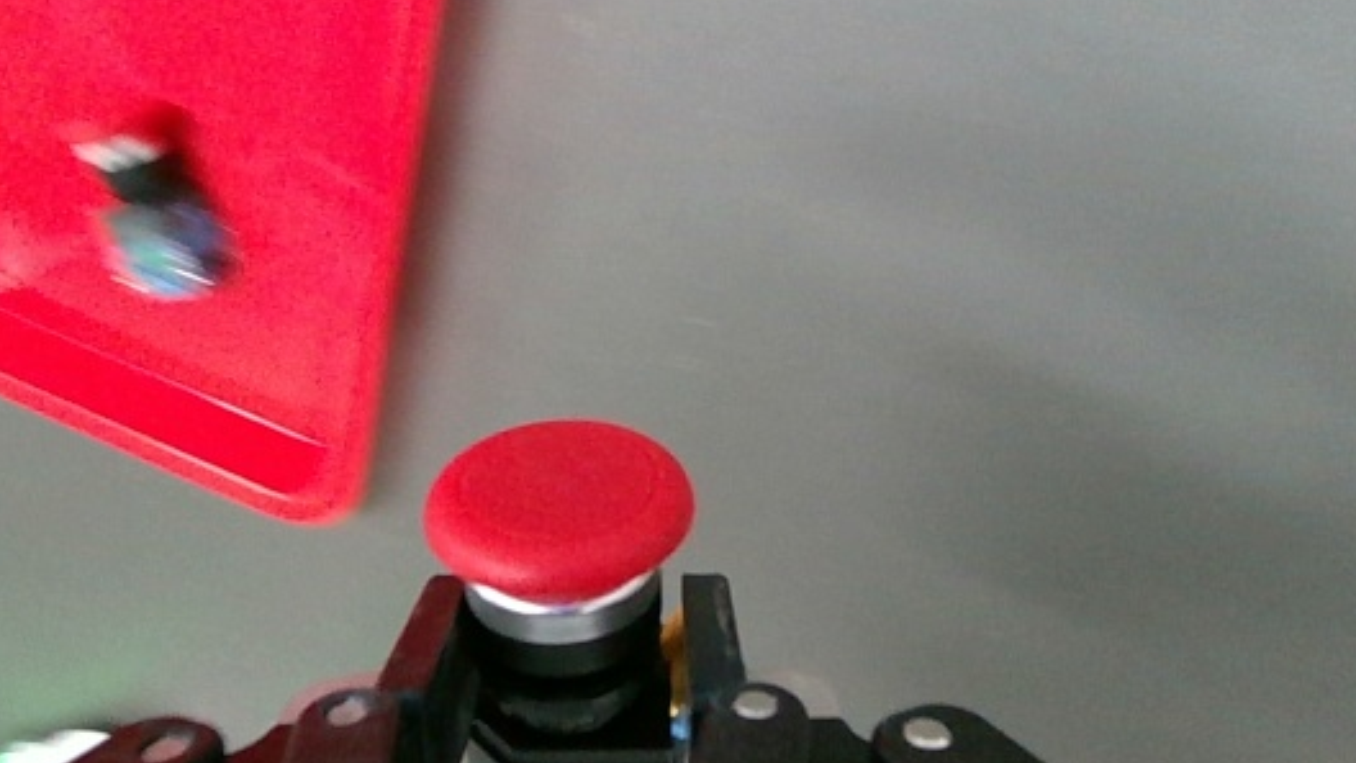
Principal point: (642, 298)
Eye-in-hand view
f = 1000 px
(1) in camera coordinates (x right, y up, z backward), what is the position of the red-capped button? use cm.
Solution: -1.3, -3.0, -13.8
